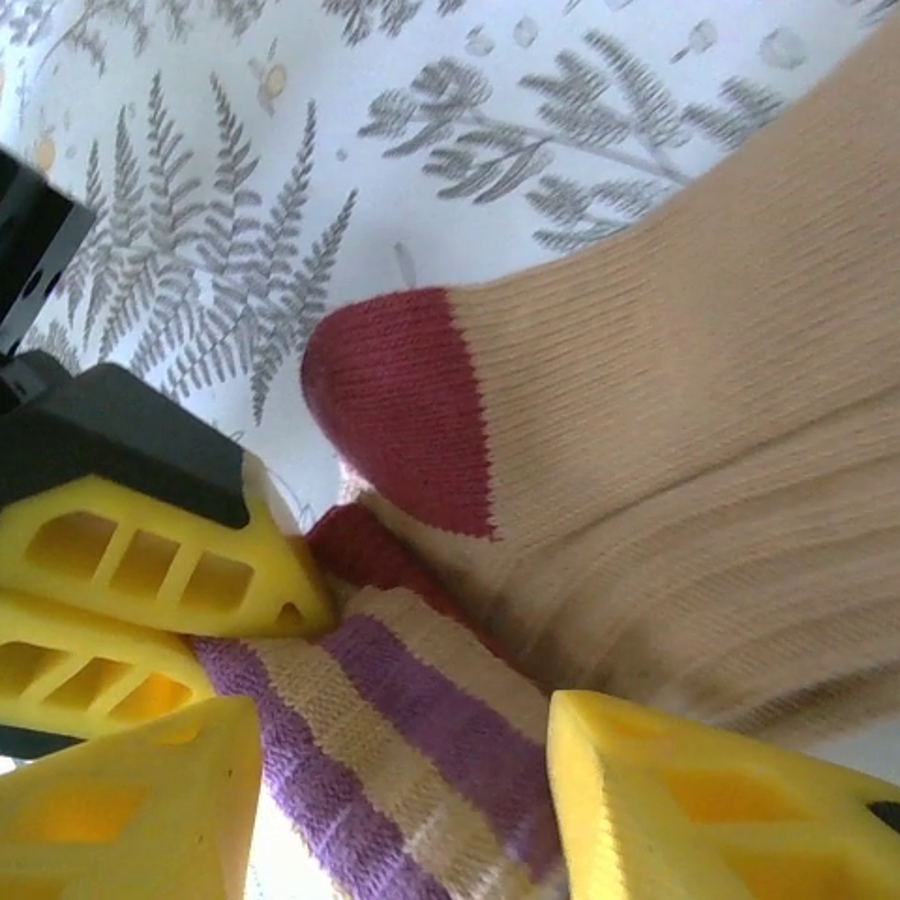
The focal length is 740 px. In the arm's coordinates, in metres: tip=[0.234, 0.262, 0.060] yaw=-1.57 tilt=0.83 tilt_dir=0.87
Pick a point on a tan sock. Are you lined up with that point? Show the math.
Tan sock: at (728, 415)
Spot straight below the gripper: (484, 696)
Error right in the picture ≈ 0.030 m
Error up in the picture ≈ 0.041 m
Picture right, in the arm's axes = (cos(yaw), sin(yaw)) = (cos(-1.57), sin(-1.57)) = (0.001, -1.000)
Picture up, in the arm's axes = (-sin(yaw), cos(yaw)) = (1.000, 0.001)
Move = error right · picture right + error up · picture up = 0.030 · (0.001, -1.000) + 0.041 · (1.000, 0.001) = (0.041, -0.030) m
New position = tip + move = (0.234, 0.262) + (0.041, -0.030) = (0.275, 0.232) m
Distance to move = √(0.041² + (-0.030)²) = 0.051 m
Lined up (within 0.02 m)? 0.051 ≥ 0.02, so no
